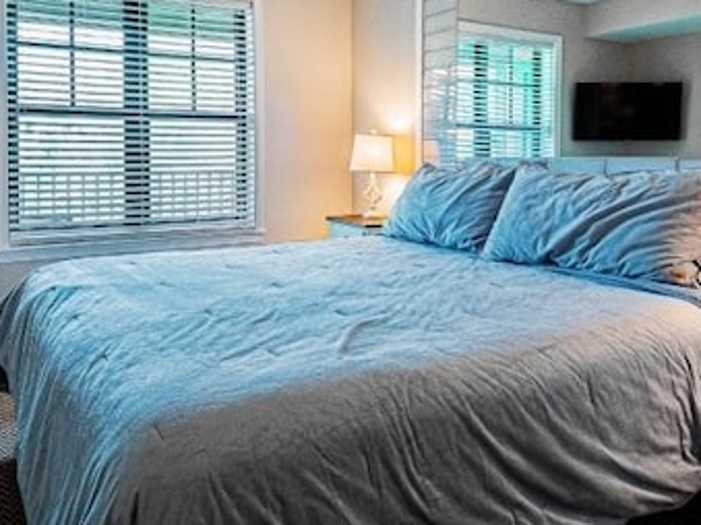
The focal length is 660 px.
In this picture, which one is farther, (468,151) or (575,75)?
(468,151)

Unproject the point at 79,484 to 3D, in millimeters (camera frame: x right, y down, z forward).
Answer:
(-464, 377, 1146)

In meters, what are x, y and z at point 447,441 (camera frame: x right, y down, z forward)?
(0.19, 0.34, 1.30)

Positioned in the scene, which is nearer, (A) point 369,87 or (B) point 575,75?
(B) point 575,75

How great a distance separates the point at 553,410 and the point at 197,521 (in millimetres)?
801

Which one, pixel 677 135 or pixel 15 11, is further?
pixel 15 11

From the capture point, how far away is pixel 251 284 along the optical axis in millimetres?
2161

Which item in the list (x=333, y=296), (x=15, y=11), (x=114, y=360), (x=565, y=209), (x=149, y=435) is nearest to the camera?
(x=149, y=435)

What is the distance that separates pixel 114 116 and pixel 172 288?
2161 mm

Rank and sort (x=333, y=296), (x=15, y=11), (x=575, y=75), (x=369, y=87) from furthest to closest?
1. (x=369, y=87)
2. (x=15, y=11)
3. (x=575, y=75)
4. (x=333, y=296)

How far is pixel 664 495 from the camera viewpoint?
1711mm

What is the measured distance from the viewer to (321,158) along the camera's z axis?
178 inches

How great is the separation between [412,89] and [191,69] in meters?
1.39

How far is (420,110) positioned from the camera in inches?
154

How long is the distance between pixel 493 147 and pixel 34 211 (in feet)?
8.42

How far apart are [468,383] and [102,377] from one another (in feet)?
2.44

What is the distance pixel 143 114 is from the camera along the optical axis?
3.91 meters

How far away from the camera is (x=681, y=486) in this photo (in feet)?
5.74

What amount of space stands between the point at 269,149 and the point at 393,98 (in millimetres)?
887

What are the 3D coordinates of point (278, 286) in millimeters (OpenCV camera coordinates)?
(-237, 73, 2142)

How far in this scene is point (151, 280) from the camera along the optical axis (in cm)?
219

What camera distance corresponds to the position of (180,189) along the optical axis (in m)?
4.10

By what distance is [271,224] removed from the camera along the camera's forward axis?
4397 millimetres
